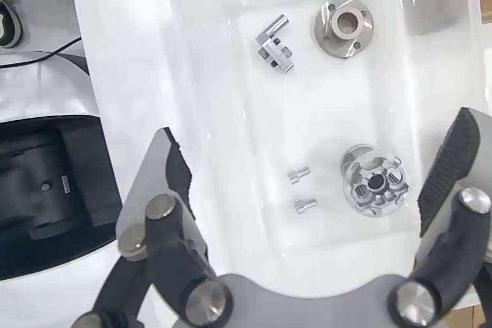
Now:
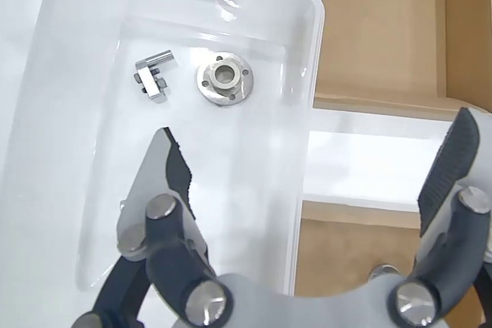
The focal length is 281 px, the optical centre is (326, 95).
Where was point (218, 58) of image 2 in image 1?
[331, 7]
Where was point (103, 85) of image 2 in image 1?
[228, 69]
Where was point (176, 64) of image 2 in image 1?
[291, 27]
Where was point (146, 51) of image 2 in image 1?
[259, 23]
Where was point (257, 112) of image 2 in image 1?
[385, 54]
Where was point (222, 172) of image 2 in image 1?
[367, 123]
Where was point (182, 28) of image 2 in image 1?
out of view
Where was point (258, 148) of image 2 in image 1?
[396, 91]
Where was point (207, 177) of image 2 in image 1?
[355, 131]
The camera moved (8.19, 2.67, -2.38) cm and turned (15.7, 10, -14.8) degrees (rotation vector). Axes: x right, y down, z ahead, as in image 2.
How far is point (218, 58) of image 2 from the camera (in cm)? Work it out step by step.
Same point in image 1: (331, 7)
Lens distortion: small
With the camera's turn undone = (331, 7) rotated by (-15.7, -10, 14.8) degrees = (295, 84)
Disparity in x = 295 − 218 = 77 px
Pixels from centre = 295 − 326 = -31 px
Depth = (focal length × move right − pixels from centre × move ahead) / disparity = (281 × 8.19 − (-31) × (-2.38)) / 77 = (2301.39 − 73.78) / 77 = 2227.61 / 77 = 28.9 cm
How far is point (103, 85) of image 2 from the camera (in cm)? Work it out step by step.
Same point in image 1: (228, 69)
Lens distortion: too large to triangulate
Depth ≈ 26.5 cm
